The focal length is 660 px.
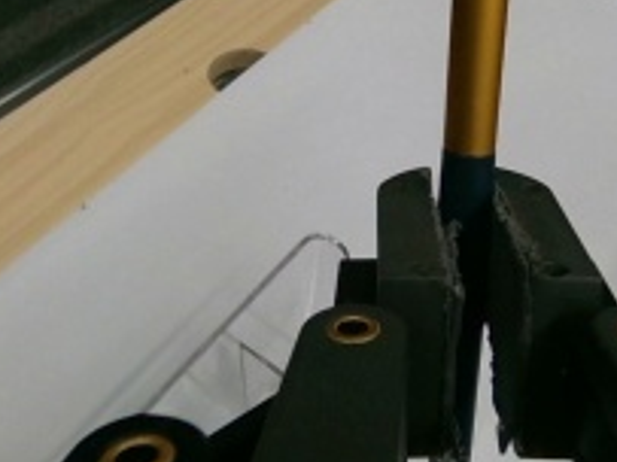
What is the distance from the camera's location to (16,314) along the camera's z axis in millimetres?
333

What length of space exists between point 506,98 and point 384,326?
39.0cm

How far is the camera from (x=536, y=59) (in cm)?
45.0

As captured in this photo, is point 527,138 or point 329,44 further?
point 329,44

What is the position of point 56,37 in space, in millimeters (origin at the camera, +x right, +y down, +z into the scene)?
(-516, -402, 1421)

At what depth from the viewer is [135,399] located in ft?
1.02

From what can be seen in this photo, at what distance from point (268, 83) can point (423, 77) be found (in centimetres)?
10.3

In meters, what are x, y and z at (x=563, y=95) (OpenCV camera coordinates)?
(0.176, -0.093, 0.431)

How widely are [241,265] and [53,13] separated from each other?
1.31m

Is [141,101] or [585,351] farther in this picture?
[141,101]

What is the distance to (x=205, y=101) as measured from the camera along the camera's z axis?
1.450 feet

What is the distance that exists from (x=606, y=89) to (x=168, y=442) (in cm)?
45.1

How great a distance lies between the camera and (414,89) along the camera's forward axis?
1.402 feet

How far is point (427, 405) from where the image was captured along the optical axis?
8.1 cm

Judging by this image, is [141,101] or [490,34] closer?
[490,34]

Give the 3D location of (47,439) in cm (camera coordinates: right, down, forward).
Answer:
(-10.8, 8.7, 30.2)

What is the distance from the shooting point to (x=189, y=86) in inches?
17.64

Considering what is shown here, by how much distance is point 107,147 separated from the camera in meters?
0.42

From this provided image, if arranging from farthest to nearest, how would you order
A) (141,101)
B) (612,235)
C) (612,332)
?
(141,101), (612,235), (612,332)

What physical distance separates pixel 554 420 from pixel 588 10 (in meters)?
0.49

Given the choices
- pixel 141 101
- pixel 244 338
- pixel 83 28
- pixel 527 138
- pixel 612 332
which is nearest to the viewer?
pixel 612 332

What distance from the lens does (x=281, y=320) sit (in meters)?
0.25

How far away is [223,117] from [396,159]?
0.354ft
